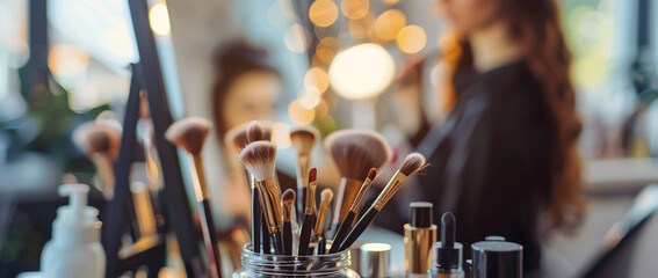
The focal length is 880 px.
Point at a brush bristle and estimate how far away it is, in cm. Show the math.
Pixel: (358, 152)
Edge pixels: (325, 146), (390, 155)
Size in the image = √((390 − 325)² + (155 − 146)²) = 66 px
Actual size ≈ 4.7 cm
Depth = focal length × actual size / size in the image = 880 × 4.7 / 66 = 62.7 cm
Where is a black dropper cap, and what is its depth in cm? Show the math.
Pixel: (447, 247)
Edge pixels: (445, 272), (448, 212)
Size in the image = √((448 − 445)² + (272 − 212)²) = 60 px
Actual size ≈ 4.2 cm
Depth = focal length × actual size / size in the image = 880 × 4.2 / 60 = 61.6 cm
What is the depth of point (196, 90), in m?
0.78
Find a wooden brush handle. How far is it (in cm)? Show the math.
Pixel: (255, 220)
Edge pixels: (255, 188), (257, 251)
Size in the image = √((257 − 255)² + (251 − 188)²) = 63 px
Actual size ≈ 4.3 cm
Depth = focal length × actual size / size in the image = 880 × 4.3 / 63 = 60.1 cm
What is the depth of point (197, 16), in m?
0.80
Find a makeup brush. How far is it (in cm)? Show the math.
Pixel: (257, 209)
Edge pixels: (253, 121), (265, 253)
Size in the image = √((265 − 253)² + (253 − 121)²) = 133 px
Actual size ≈ 9.1 cm
Depth = focal length × actual size / size in the image = 880 × 9.1 / 133 = 60.2 cm
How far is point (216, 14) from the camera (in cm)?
83.9
